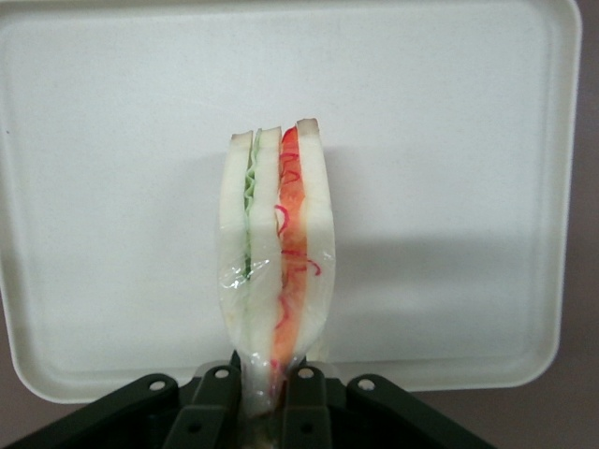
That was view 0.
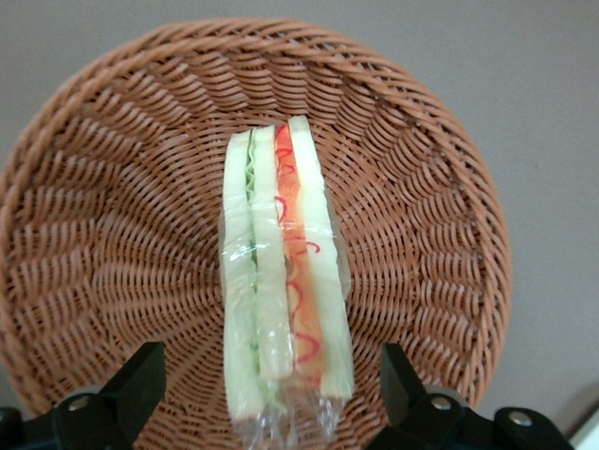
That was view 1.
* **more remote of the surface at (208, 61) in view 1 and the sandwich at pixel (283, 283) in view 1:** The surface at (208, 61) in view 1.
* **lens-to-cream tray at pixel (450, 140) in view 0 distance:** 0.24m.
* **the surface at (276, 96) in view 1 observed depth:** 0.22m.
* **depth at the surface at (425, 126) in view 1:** 0.19m.
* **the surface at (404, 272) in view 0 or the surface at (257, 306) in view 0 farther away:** The surface at (404, 272) in view 0.
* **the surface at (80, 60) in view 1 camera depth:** 0.24m.
